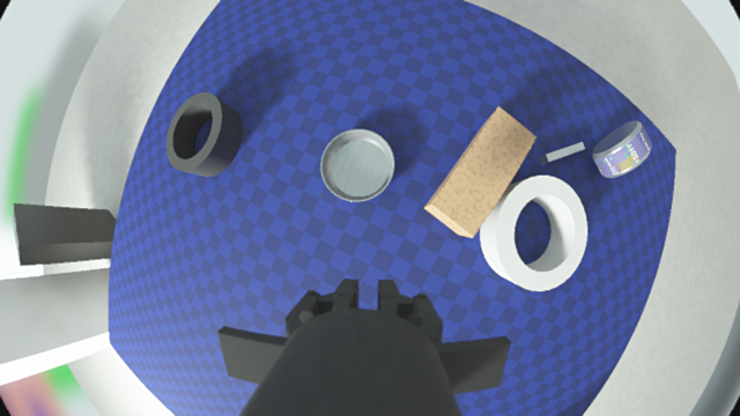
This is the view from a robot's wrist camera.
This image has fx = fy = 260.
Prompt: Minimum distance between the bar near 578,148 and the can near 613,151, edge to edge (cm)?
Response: 1.5 centimetres

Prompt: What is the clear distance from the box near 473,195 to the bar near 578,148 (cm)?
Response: 3.6 centimetres

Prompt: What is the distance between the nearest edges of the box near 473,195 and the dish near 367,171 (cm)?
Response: 4.4 centimetres

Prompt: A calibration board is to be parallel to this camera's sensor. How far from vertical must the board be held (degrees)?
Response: 83°

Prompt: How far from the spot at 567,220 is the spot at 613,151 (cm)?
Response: 10.0 centimetres

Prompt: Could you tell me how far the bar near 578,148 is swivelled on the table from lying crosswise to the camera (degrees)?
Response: 18°

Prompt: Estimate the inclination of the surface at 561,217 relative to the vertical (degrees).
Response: 0°

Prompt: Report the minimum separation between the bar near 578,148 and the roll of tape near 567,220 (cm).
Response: 2.6 centimetres

